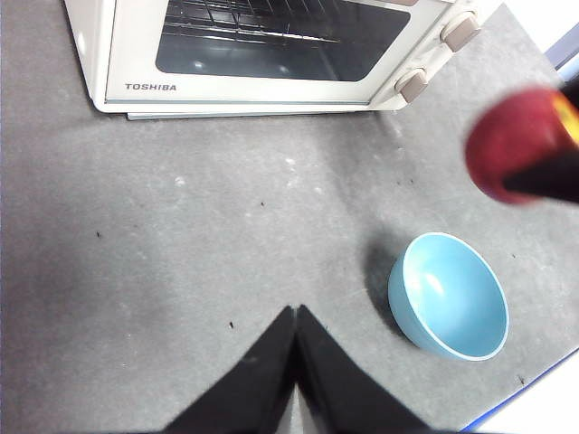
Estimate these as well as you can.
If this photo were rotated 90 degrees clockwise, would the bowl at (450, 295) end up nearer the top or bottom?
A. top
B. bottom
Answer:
B
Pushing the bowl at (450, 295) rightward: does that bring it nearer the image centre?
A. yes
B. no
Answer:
B
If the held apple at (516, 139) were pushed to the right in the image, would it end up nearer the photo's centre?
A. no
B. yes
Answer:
A
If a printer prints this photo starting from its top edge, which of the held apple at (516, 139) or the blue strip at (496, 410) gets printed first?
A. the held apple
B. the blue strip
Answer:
A
